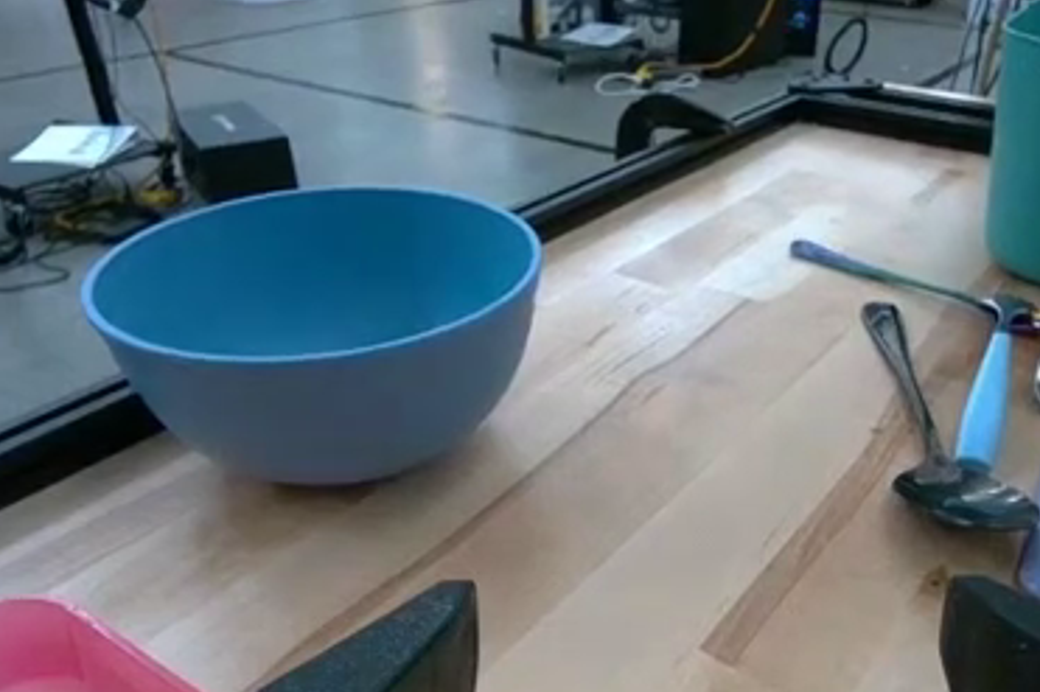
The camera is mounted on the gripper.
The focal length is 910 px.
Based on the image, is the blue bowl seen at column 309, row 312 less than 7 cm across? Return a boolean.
False
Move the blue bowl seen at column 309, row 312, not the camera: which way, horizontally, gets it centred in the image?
Right
